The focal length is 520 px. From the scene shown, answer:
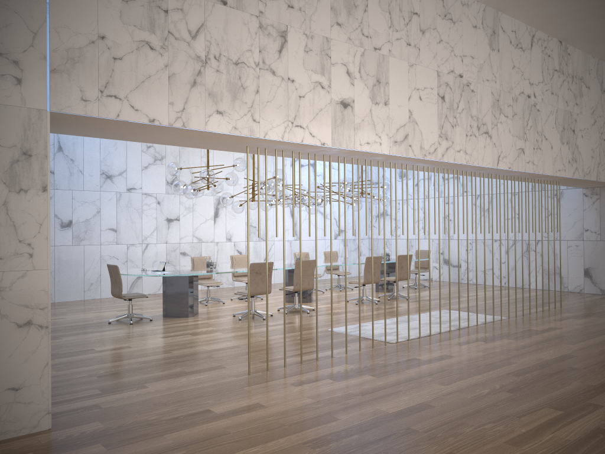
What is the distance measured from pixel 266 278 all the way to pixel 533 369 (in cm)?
308

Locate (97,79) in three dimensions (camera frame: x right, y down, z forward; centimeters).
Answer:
(-171, -123, 436)

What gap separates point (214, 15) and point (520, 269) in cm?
1128

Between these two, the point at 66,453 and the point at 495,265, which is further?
the point at 495,265

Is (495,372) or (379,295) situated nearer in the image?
(495,372)

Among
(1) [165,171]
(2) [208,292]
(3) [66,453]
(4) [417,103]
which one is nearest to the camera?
(3) [66,453]

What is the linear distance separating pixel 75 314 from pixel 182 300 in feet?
7.12

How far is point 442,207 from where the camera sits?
15.6 meters

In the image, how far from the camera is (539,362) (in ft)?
19.8

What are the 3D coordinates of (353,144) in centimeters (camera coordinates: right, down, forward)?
(60, -98, 624)

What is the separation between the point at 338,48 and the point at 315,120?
954 millimetres

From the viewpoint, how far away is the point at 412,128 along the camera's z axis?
22.8 ft

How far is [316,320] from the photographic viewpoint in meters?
6.21

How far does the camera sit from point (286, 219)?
1568 centimetres

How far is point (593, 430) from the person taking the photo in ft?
13.1

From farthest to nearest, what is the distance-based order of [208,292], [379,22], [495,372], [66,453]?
[208,292]
[379,22]
[495,372]
[66,453]

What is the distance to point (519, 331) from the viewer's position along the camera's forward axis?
788 cm

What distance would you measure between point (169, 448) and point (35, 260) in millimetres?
1754

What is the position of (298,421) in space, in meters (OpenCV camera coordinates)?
(-0.04, 1.57, 4.23)

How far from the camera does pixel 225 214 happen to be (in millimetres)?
14360

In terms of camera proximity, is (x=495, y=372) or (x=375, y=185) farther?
(x=375, y=185)

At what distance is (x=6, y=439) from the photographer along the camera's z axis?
154 inches

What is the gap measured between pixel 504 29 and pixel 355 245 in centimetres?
992
